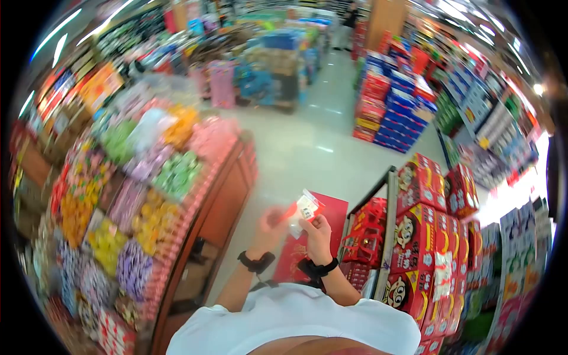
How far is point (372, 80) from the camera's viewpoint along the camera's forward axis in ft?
5.453

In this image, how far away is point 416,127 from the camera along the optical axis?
5.242ft

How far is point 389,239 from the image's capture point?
0.713m

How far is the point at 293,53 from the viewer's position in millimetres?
1641

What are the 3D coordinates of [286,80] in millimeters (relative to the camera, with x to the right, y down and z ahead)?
(24, -1091, 1826)

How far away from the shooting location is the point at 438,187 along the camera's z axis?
0.617 m

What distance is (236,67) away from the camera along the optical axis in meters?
1.820

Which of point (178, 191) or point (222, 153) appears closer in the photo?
point (178, 191)

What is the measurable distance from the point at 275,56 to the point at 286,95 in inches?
19.49

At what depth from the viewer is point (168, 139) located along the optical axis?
0.887 metres

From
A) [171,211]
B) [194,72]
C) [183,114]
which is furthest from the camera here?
[194,72]

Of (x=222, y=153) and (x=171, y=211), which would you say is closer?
(x=171, y=211)

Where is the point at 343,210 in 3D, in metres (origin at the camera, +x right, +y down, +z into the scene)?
(0.541, 0.300, 1.586)

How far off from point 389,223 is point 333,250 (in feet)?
2.641

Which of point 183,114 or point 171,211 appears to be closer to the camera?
point 171,211

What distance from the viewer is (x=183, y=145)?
0.963 m

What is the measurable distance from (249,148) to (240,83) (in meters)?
1.141

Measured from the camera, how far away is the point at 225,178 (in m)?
1.116

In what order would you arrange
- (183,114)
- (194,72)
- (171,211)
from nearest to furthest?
(171,211) < (183,114) < (194,72)

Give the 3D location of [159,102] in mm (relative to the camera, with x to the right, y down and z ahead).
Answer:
(-872, -530, 971)

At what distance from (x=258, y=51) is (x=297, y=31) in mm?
574

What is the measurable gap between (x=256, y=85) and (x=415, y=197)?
1.955 metres

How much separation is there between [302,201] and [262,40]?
1.957 metres
